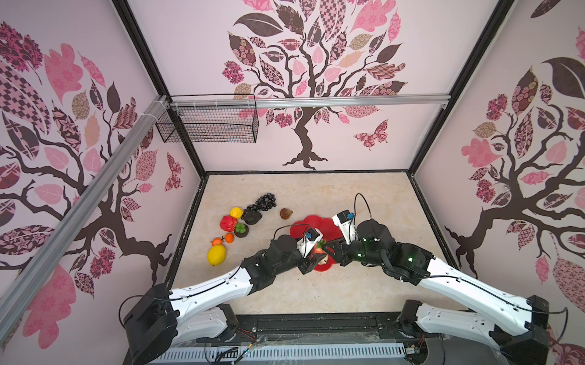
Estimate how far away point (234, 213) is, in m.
1.01
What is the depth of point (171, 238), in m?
0.98
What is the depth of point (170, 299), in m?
0.43
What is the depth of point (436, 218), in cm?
108.8
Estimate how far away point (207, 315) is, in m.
0.59
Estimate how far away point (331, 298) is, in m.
0.82
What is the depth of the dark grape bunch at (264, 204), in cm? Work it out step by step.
Endpoints: (252, 211), (275, 197)
Actual span: about 12.8 cm
Span in pixels = sqrt((275 - 252)^2 + (211 - 197)^2) = 27 px
Focal length: about 220 px
Depth = focal length * actual span / span in pixels = 220 * 12.8 / 27 = 104.3 cm
